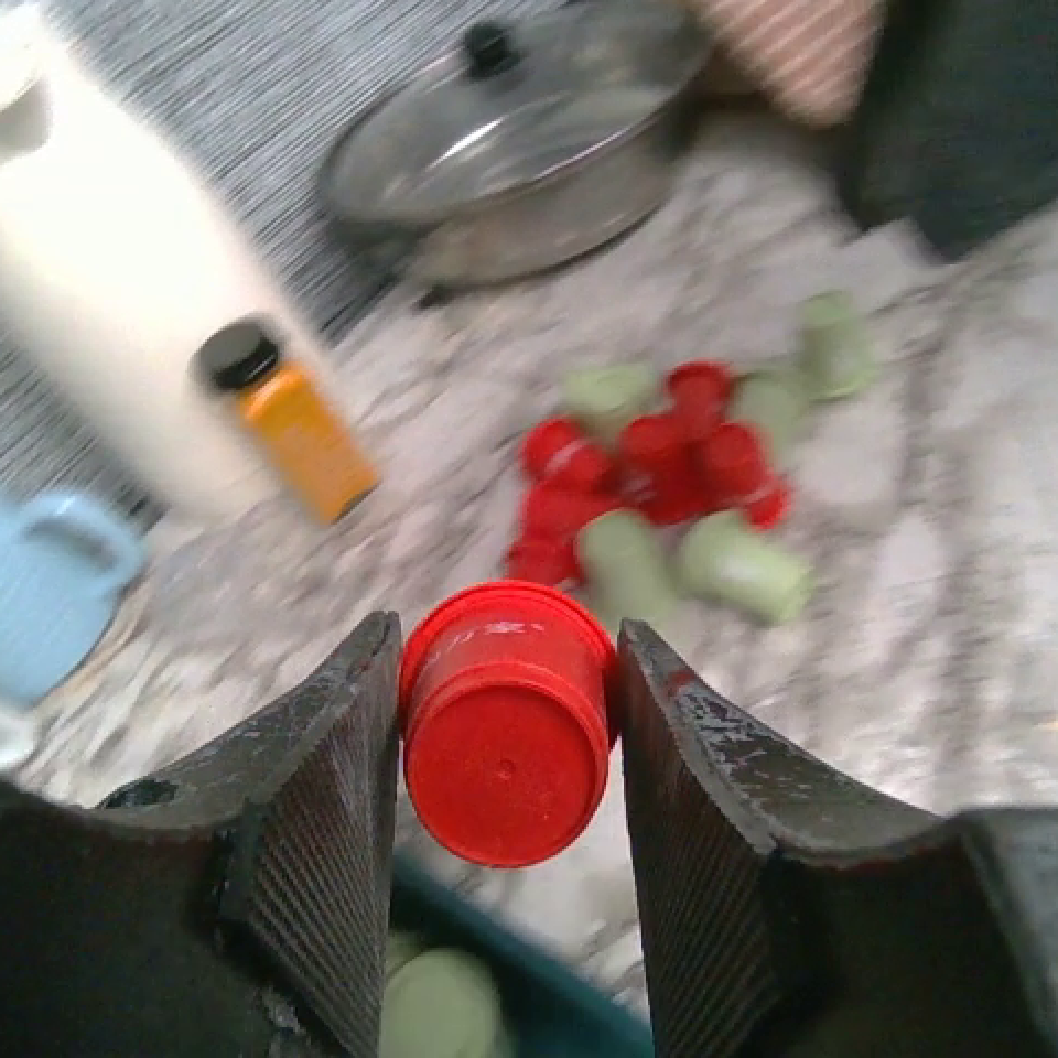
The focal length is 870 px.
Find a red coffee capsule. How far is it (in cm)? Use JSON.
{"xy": [505, 724], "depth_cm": 10.6}
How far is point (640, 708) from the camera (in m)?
0.115
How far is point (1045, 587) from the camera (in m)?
0.305
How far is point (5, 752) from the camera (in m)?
0.407
